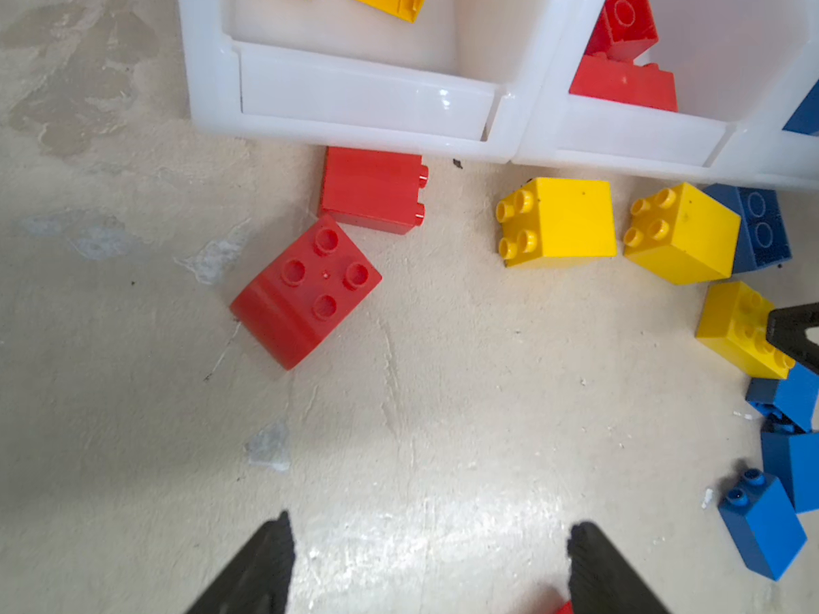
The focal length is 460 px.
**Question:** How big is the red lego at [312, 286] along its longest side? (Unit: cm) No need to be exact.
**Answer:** 5

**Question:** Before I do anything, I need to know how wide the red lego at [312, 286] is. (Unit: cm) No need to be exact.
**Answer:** 3

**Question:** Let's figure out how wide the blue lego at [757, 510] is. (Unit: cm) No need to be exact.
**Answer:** 4

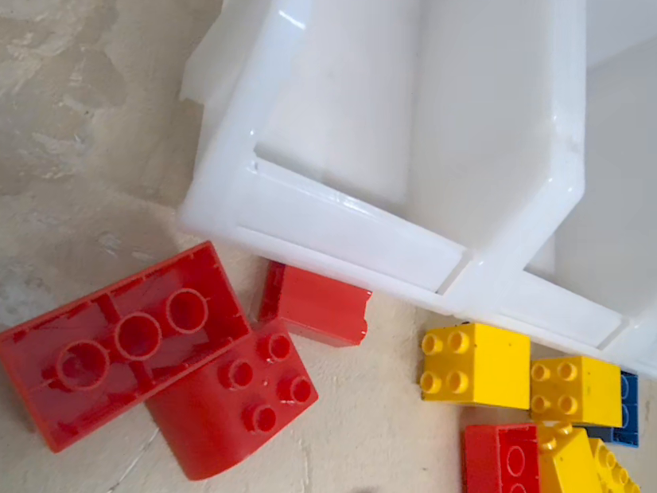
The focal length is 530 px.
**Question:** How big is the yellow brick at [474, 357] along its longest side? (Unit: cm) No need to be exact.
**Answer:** 5

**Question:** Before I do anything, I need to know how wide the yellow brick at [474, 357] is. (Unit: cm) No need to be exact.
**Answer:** 3

